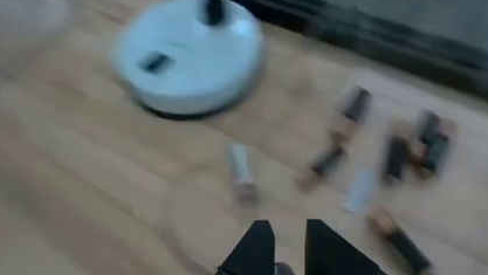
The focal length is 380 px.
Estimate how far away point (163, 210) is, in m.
0.281
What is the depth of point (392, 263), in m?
0.245
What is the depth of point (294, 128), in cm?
30.6
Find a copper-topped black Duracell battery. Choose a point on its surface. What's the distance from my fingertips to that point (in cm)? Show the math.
Where the fingertips would meet: pixel (281, 233), depth: about 10.9 cm
Copper-topped black Duracell battery: pixel (384, 224), depth: about 24.8 cm
Ahead = object depth - fingertip depth = 24.8 - 10.9 = 13.9 cm
Right of the fingertips: about 8.1 cm
Down from the fingertips: about 1.8 cm
Total distance = sqrt(ahead^2 + right^2 + down^2) = sqrt(13.9^2 + 8.1^2 + 1.8^2) = 16.2 cm
